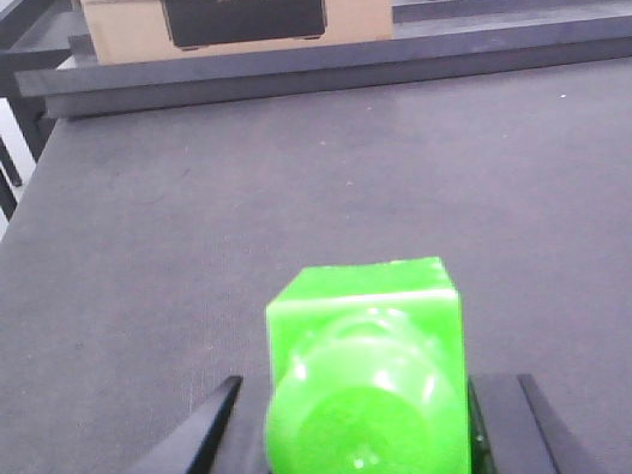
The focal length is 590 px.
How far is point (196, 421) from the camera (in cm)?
10.4
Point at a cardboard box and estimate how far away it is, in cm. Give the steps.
Pixel: (139, 23)
Endpoints: (88, 24), (391, 24)
Size in pixels = 391 − 88 = 303 px
Physical size ≈ 47.9 cm
Distance from the camera = focal length × physical size / size in pixels = 590 × 47.9 / 303 = 93.3 cm
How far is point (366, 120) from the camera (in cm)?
94.4
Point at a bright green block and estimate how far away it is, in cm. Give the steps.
Pixel: (368, 415)
Endpoints: (268, 416), (467, 406)
Size in pixels = √((467 − 268)² + (416 − 406)²) = 199 px
Physical size ≈ 3.1 cm
Distance from the camera = focal length × physical size / size in pixels = 590 × 3.1 / 199 = 9.2 cm
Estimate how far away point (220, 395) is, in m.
0.112
